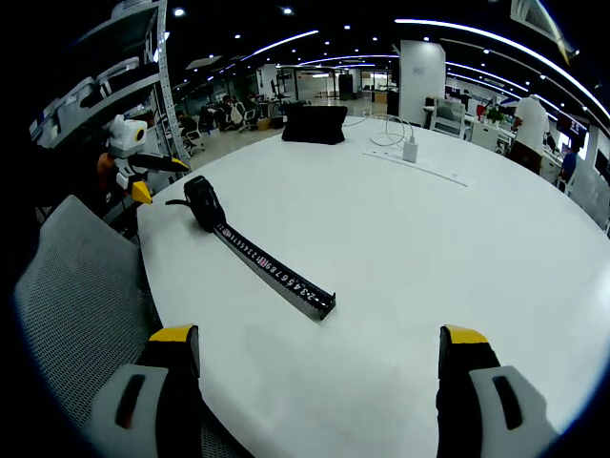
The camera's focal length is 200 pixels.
- When you look at this picture and think about how far things are from the camera, which would you say is nearer, the point at <455, 129> or the blade seen at <277, 275>?
- The blade seen at <277, 275>
- For this photo, is the point at <184, 342> or the point at <475, 182> closer to the camera?
- The point at <184, 342>
- How far does the point at <472, 260> lie from the point of view of this shot? Round it.
- 0.22 meters
- Checking: how far is the point at <322, 88> from my camera right now? Round it.
- 5.03 meters
- Depth reading at the point at <294, 76>? Round it.
- 4.77 meters
- At what distance from the camera does the point at <395, 297> appear? Round it.
- 0.20 meters
